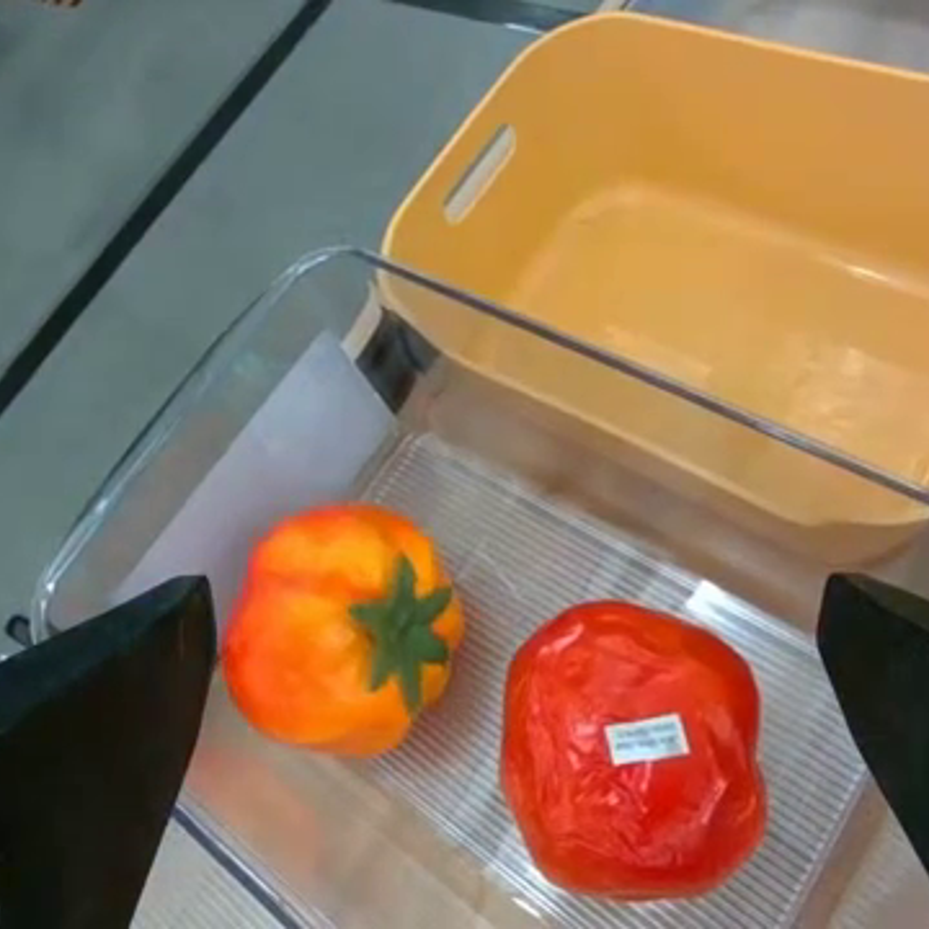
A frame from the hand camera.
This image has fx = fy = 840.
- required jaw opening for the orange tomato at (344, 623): 6.9 cm.
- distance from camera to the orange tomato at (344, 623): 24.7 cm.
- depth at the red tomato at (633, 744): 21.5 cm.
